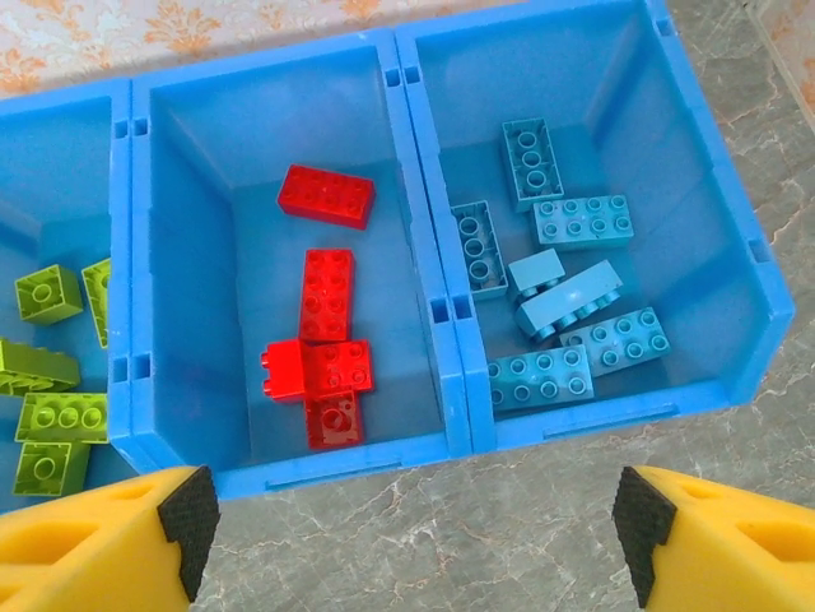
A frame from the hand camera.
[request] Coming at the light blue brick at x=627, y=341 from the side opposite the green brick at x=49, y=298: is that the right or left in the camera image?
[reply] right
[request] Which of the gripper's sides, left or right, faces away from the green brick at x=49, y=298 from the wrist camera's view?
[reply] right
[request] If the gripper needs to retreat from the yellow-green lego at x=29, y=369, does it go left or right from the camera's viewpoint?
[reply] right
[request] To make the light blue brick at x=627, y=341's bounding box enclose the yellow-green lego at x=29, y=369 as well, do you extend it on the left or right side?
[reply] left
